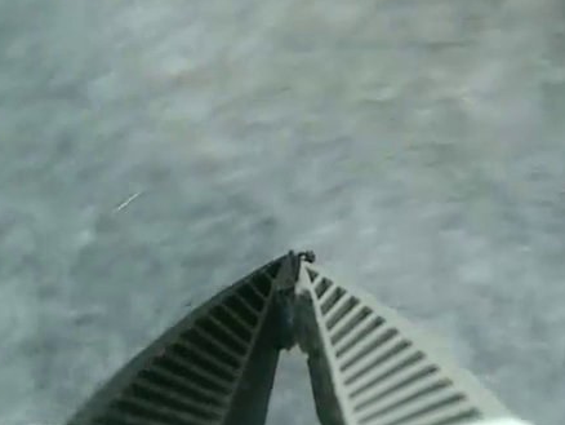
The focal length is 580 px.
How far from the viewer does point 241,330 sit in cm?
10.8

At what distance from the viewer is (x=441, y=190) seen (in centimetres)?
13.6

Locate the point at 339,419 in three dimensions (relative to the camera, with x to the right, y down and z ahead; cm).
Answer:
(0.9, 3.1, 8.9)

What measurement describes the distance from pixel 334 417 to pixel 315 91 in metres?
0.080

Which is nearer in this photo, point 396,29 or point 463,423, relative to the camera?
point 463,423

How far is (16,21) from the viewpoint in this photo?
6.19 inches

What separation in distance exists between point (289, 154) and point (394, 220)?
30 millimetres

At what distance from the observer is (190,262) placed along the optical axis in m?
0.144

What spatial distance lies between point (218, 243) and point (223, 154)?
0.022 meters

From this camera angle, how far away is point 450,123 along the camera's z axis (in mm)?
137

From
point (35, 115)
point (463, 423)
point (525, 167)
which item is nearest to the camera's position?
point (463, 423)

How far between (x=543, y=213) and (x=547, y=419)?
0.147 ft

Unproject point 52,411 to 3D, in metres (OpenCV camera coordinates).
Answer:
(-0.055, 0.047, 0.146)

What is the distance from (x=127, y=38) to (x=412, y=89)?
2.94 inches

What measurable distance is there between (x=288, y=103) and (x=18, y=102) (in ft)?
0.233

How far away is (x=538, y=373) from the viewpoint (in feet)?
0.422

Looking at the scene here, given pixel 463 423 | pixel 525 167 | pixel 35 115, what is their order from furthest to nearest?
pixel 35 115 → pixel 525 167 → pixel 463 423

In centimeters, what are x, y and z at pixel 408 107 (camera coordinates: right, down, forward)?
(3.1, -2.5, 13.9)

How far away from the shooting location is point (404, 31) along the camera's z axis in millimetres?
140

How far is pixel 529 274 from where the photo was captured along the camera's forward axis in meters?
0.131

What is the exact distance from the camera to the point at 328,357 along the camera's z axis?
0.099m

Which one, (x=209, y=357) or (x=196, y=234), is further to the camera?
(x=196, y=234)
